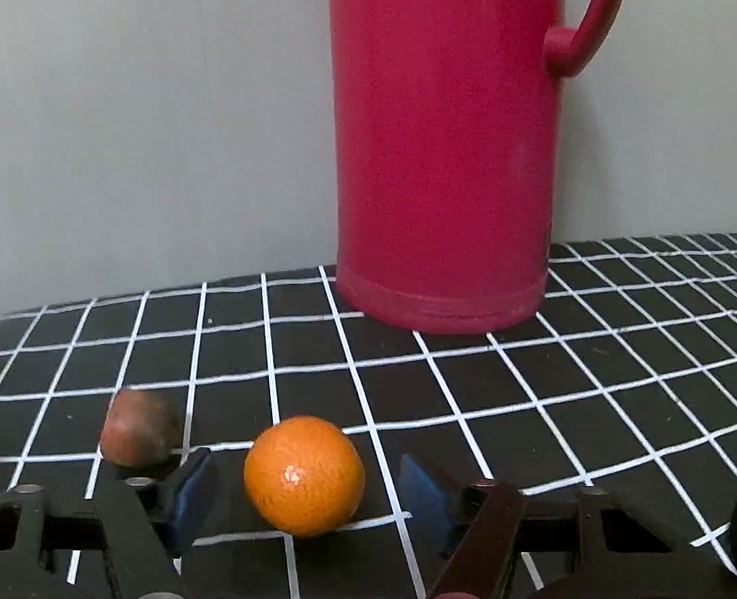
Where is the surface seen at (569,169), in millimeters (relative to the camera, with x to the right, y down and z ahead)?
(165, -107, 381)

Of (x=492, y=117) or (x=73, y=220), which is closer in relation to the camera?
(x=492, y=117)

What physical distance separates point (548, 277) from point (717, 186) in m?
0.283

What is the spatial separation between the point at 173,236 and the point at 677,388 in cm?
32.7

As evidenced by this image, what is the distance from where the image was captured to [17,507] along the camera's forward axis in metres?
0.072

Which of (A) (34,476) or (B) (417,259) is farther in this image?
(B) (417,259)

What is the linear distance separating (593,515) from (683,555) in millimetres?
21

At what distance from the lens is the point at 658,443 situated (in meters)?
0.192

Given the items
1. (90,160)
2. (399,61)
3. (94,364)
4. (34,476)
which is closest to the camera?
(34,476)

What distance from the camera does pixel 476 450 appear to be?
19.4 cm

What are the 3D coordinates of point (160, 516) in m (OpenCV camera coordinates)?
(-0.041, 0.044, 0.089)

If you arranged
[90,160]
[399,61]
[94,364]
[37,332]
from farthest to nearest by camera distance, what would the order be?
[90,160] → [37,332] → [94,364] → [399,61]

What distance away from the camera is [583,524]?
0.264 feet

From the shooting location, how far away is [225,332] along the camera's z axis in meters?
0.268

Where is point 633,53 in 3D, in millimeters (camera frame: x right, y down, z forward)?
(230, -209, 350)

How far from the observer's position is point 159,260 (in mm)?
337

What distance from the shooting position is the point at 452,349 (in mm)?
256

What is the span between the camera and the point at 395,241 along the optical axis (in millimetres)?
259

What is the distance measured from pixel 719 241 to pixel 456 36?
0.382m

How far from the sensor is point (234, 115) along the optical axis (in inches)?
12.20

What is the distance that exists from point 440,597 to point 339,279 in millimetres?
252

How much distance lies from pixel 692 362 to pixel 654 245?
0.181 metres

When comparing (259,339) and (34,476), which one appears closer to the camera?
(34,476)
